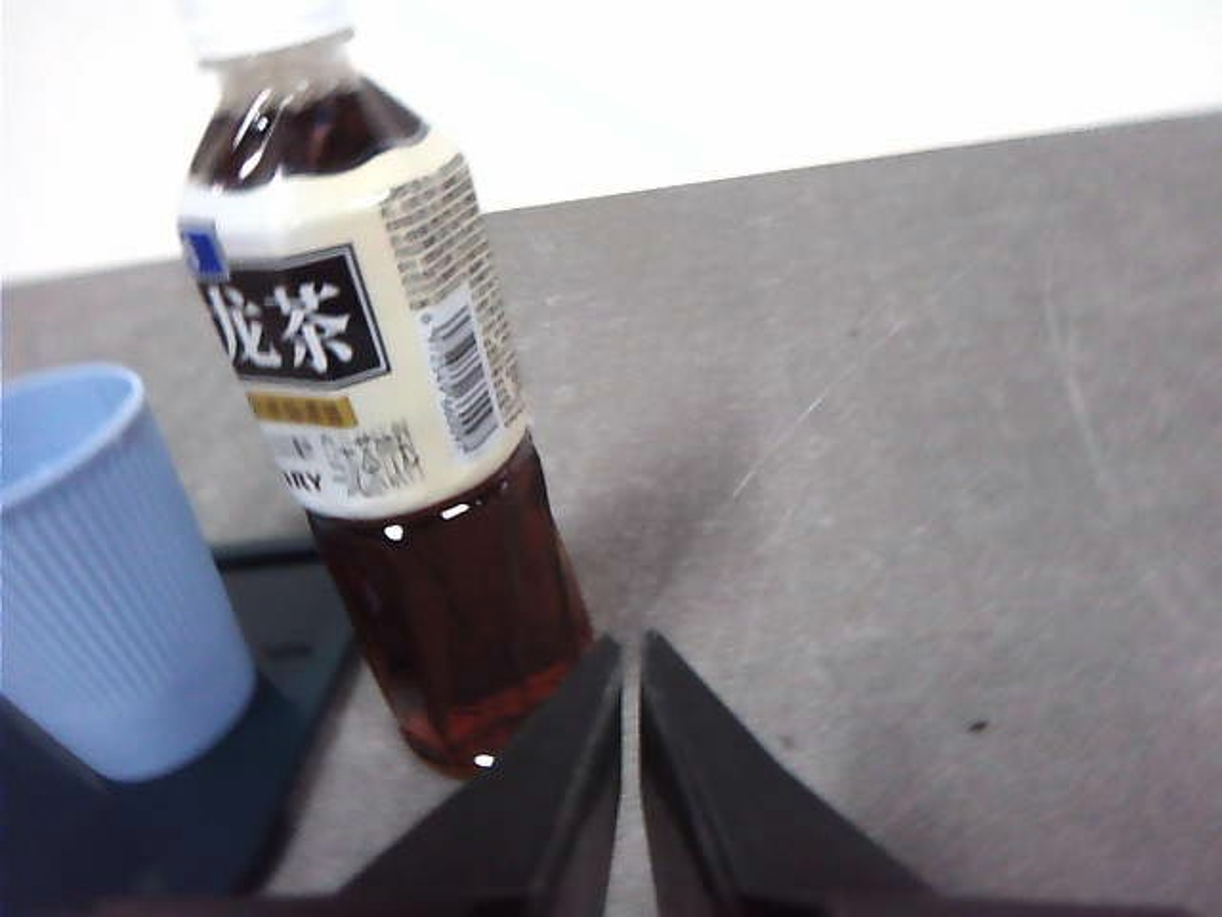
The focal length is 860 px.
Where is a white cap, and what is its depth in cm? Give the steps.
Location: (226, 29)
Edge pixels: (188, 30), (346, 30)
Span in pixels = 346 - 188 = 158 px
True span ≈ 3.0 cm
Distance from the camera = focal length · true span / span in pixels = 860 · 3.0 / 158 = 16.3 cm
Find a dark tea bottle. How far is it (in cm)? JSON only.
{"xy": [340, 266], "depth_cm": 17.1}
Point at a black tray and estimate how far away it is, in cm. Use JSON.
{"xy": [197, 830], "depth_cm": 24.9}
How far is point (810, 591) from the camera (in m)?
0.29
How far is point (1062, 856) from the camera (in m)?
0.21
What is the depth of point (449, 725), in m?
0.25
